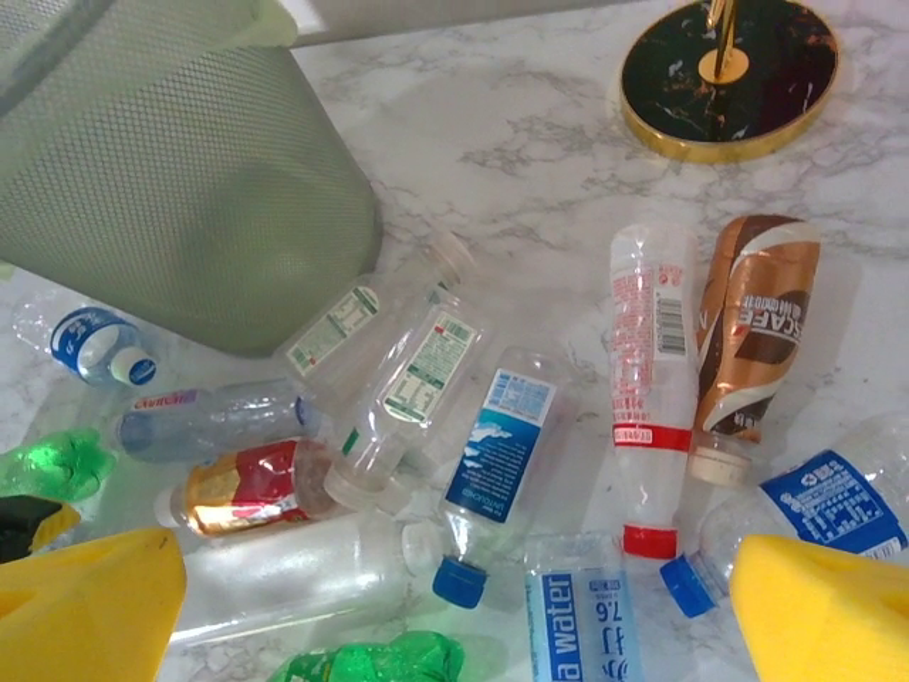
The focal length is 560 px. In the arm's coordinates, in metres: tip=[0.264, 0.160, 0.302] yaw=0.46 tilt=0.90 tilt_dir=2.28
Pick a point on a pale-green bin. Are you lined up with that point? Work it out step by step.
Pale-green bin: pixel (158, 158)
Where the gripper would land if it went straight down: (589, 588)
Offset right in the picture ≈ -0.180 m
Offset up in the picture ≈ 0.197 m
Picture right, in the arm's axes = (cos(yaw), sin(yaw)) = (cos(0.46), sin(0.46)) = (0.896, 0.444)
Picture up, in the arm's axes = (-sin(yaw), cos(yaw)) = (-0.444, 0.896)
Move = offset right × picture right + offset up × picture up = -0.180 × (0.896, 0.444) + 0.197 × (-0.444, 0.896) = (-0.249, 0.097) m
Goal = tip + move = (0.264, 0.160) + (-0.249, 0.097) = (0.015, 0.257) m
Distance to move = √((-0.249)² + 0.097²) = 0.267 m
Lined up (within 0.02 m)? 0.267 ≥ 0.02, so no
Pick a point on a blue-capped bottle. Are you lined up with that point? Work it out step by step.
Blue-capped bottle: pixel (490, 455)
Where the gripper would land if it went straight down: (589, 588)
Offset right in the picture ≈ -0.052 m
Offset up in the picture ≈ 0.075 m
Picture right, in the arm's axes = (cos(yaw), sin(yaw)) = (cos(0.46), sin(0.46)) = (0.896, 0.444)
Picture up, in the arm's axes = (-sin(yaw), cos(yaw)) = (-0.444, 0.896)
Move = offset right × picture right + offset up × picture up = -0.052 × (0.896, 0.444) + 0.075 × (-0.444, 0.896) = (-0.080, 0.044) m
Goal = tip + move = (0.264, 0.160) + (-0.080, 0.044) = (0.184, 0.204) m
Distance to move = √((-0.080)² + 0.044²) = 0.091 m
Lined up (within 0.02 m)? 0.091 ≥ 0.02, so no
